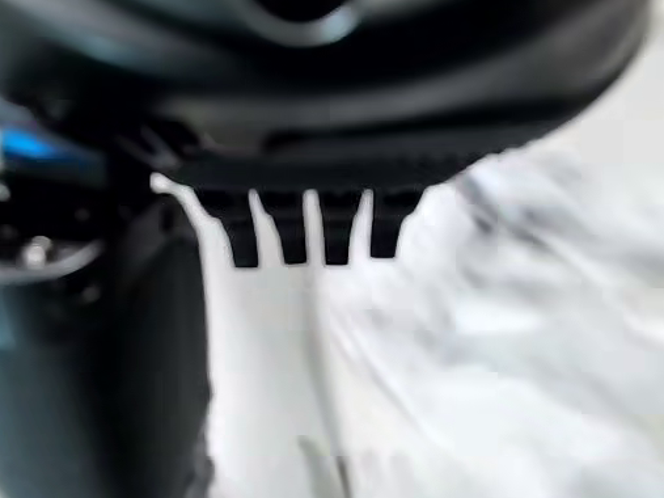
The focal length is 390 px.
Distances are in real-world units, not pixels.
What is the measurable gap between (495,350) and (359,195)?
27.8cm

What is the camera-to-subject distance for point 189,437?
8.9 centimetres

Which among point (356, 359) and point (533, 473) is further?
point (356, 359)

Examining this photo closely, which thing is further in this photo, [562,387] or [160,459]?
[562,387]

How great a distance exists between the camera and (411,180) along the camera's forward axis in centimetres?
7.8

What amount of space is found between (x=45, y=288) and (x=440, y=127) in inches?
2.44

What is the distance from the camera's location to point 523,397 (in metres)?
0.30

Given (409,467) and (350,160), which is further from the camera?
(409,467)

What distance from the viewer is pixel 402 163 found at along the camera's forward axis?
7.0 cm

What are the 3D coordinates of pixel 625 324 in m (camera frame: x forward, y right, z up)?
(0.299, 0.223, -0.058)

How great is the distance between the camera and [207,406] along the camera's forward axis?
10.0 centimetres

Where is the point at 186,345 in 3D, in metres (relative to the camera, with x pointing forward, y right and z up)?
(0.086, -0.032, -0.021)

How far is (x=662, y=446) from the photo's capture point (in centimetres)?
26.8

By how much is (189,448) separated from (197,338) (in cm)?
2.6

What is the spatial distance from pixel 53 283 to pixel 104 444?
0.104 ft

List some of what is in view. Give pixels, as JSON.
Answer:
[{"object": "pale cloth", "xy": [538, 384]}]

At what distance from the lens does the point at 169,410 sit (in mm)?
80

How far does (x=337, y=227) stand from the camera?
12.6 centimetres
